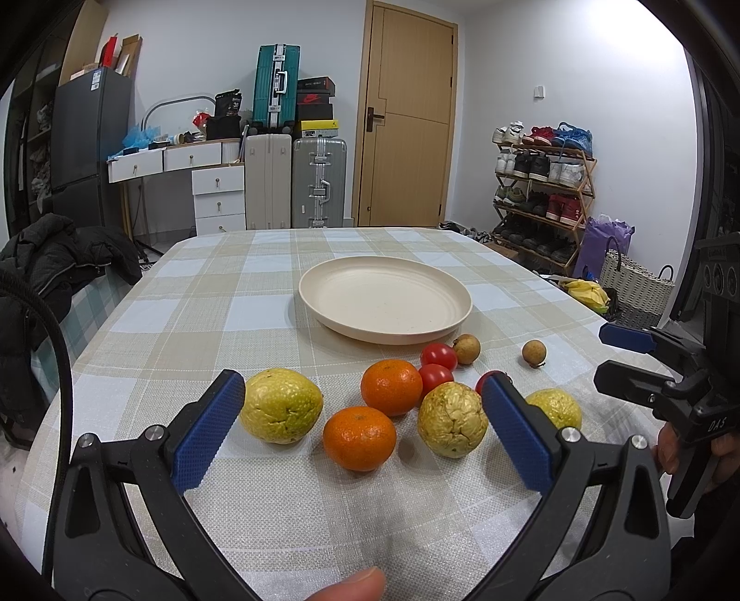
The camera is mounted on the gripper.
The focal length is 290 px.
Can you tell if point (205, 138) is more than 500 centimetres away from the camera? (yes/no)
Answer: No
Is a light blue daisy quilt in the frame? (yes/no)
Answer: No
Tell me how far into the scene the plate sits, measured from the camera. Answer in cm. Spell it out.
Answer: Forty centimetres
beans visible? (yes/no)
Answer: No
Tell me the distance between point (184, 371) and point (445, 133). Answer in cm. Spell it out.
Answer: Three hundred ninety-five centimetres
